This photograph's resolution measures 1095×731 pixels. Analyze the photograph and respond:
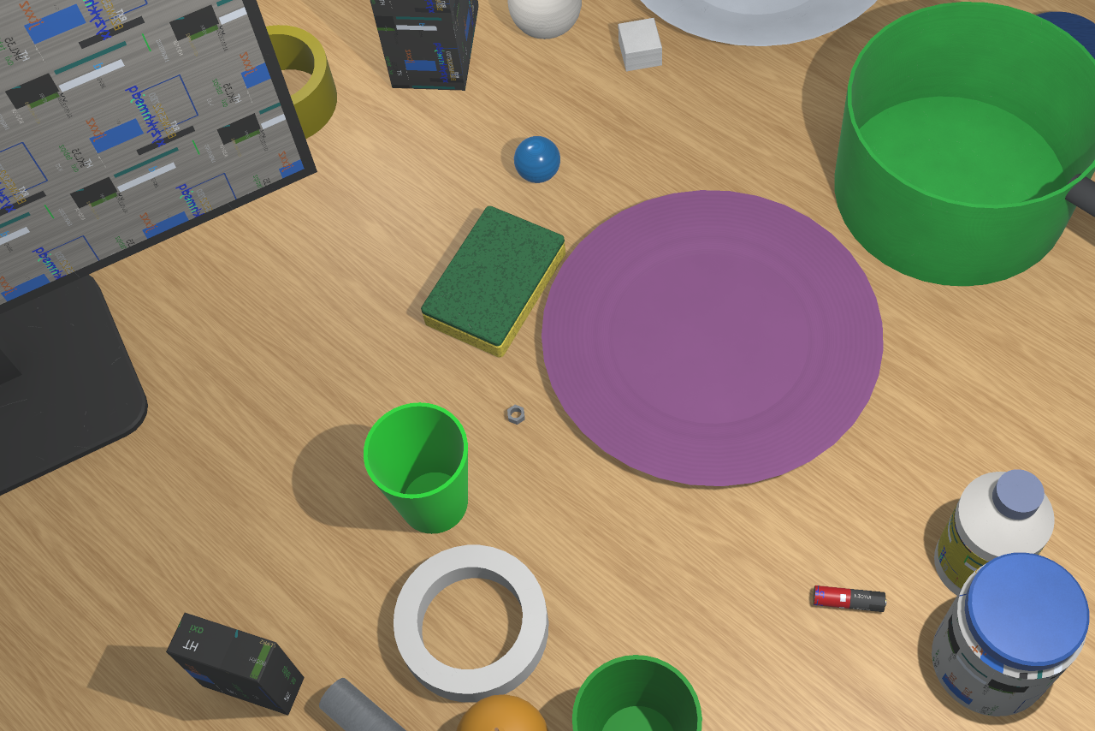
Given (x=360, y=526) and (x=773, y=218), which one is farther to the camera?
(x=773, y=218)

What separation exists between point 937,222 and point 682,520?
0.297m

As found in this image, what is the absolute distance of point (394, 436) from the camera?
3.338 ft

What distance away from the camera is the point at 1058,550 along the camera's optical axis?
1015 millimetres

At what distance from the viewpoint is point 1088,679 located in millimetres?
970

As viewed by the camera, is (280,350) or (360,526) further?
(280,350)

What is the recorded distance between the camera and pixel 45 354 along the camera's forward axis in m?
1.140

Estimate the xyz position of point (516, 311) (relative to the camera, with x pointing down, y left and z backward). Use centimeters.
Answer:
(-4.3, 2.5, -111.1)

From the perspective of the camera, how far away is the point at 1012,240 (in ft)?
3.498

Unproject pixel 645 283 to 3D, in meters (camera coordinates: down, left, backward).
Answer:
(-0.067, -0.080, -1.141)

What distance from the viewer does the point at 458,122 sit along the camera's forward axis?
48.70 inches

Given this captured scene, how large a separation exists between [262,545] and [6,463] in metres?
0.220

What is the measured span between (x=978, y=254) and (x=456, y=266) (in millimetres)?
412

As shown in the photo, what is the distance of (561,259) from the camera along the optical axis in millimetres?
1158

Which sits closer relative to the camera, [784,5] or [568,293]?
[568,293]

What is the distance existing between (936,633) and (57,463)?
26.67 inches

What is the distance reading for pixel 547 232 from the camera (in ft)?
3.756
